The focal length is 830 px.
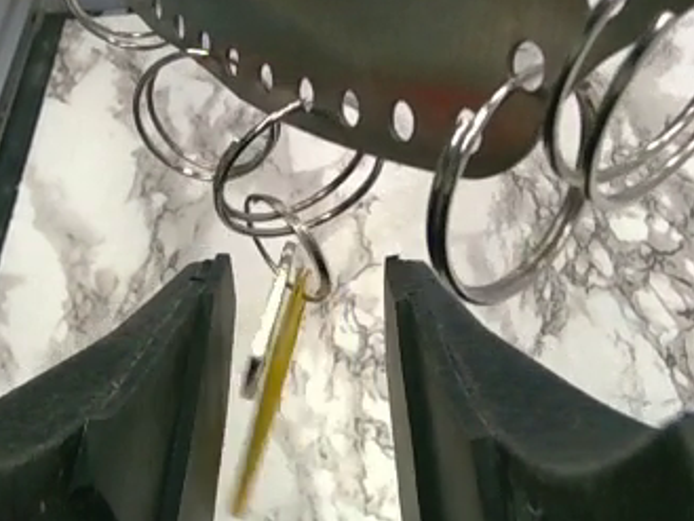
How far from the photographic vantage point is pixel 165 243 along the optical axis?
0.48m

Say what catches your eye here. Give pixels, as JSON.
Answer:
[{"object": "keys", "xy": [271, 368]}, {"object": "keyring", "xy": [271, 169]}]

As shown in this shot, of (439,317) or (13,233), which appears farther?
(13,233)

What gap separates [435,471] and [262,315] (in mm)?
359

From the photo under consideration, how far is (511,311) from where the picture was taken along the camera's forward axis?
1.423 feet

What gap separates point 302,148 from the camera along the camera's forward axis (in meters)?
0.53

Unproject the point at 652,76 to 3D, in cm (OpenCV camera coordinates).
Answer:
(21.3, -12.8, 56.6)

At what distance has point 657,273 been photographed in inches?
17.62

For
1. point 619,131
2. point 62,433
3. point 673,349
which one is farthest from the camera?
point 619,131

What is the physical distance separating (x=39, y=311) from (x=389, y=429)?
200mm

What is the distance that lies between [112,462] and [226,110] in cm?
50.9

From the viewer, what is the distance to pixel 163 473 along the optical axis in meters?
0.09

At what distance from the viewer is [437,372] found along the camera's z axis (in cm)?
9.3

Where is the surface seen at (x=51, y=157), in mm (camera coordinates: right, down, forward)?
(-194, -68, 537)

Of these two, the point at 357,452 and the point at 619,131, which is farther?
the point at 619,131

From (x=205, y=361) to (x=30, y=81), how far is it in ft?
1.81

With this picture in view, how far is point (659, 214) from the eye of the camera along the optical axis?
18.79 inches

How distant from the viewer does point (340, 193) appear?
0.50 meters
